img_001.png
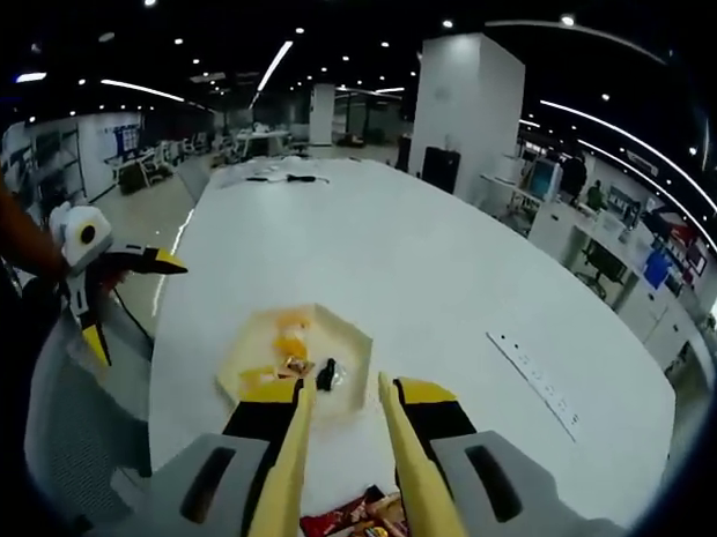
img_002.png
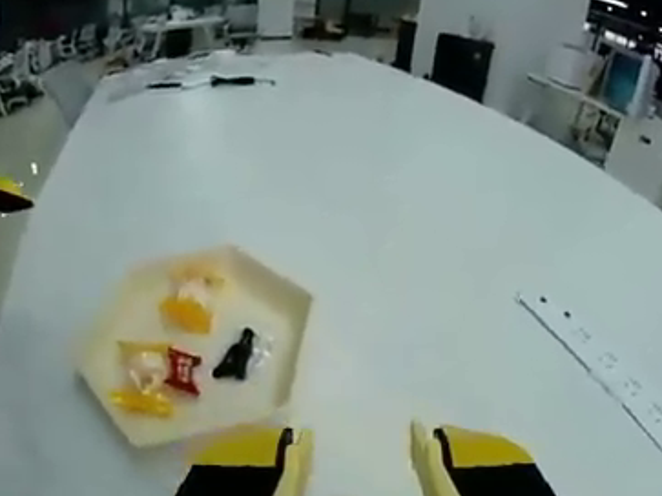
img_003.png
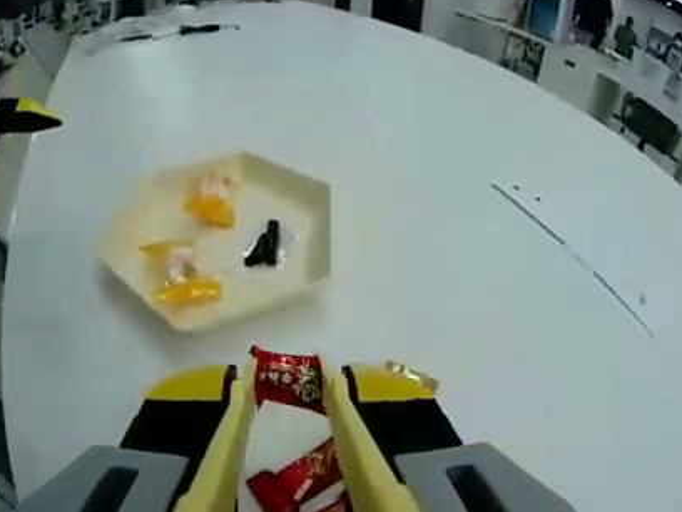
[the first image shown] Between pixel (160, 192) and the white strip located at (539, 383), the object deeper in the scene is pixel (160, 192).
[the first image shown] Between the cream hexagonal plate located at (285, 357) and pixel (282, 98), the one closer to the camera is the cream hexagonal plate located at (285, 357).
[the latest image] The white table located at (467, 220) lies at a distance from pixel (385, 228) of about 0.1 m.
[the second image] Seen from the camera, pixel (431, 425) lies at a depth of 0.3 m.
